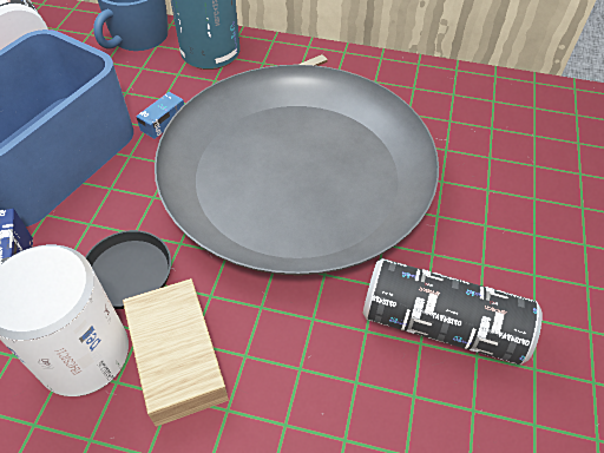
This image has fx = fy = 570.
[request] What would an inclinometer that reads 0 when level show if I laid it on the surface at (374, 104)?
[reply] 39 degrees.
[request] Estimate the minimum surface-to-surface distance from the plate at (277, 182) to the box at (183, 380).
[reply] 2.9 centimeters.
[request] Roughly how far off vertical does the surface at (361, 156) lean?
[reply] 90 degrees.
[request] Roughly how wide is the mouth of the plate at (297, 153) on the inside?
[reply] 27.7 centimeters.
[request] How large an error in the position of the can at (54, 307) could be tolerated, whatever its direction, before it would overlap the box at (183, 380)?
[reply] 0.6 centimeters.
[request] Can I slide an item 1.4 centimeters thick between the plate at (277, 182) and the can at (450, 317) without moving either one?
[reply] Nope.
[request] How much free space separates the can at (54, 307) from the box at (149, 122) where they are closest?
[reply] 21.4 centimeters.
